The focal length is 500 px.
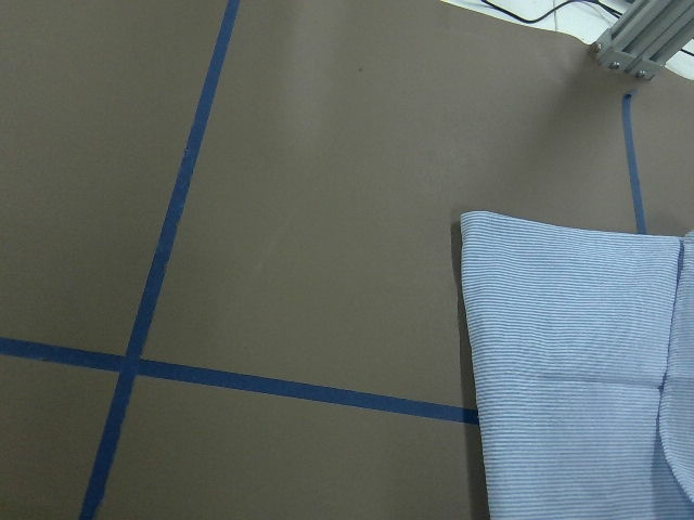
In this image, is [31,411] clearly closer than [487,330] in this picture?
Yes

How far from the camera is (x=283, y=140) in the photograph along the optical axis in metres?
0.399

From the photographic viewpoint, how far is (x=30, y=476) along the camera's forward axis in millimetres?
279

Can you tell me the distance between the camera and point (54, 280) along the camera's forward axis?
0.320 meters

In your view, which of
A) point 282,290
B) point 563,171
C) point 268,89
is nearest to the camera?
point 282,290

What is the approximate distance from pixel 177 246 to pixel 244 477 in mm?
157

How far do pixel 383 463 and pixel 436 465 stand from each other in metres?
0.037

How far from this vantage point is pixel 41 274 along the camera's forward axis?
320mm

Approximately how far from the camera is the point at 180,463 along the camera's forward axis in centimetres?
29.9

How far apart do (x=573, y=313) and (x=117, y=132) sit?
1.219 feet

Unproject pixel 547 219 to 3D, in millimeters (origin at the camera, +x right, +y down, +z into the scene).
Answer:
(172, -38, 435)

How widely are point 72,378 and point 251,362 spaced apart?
0.348 feet

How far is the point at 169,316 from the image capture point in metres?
0.329

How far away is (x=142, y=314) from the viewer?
32.5 centimetres

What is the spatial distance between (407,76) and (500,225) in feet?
0.529

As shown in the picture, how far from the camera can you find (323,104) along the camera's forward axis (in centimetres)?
42.1

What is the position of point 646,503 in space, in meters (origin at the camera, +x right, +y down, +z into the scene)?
(0.210, 0.169, 0.351)

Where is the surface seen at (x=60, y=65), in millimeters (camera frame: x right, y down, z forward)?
(-216, -148, 377)

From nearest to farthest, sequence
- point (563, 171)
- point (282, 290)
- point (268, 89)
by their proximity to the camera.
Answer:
1. point (282, 290)
2. point (268, 89)
3. point (563, 171)

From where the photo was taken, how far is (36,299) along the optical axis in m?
0.313

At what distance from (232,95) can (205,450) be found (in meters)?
0.266

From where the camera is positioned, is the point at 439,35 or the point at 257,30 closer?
the point at 257,30

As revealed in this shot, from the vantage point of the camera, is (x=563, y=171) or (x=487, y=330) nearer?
(x=487, y=330)
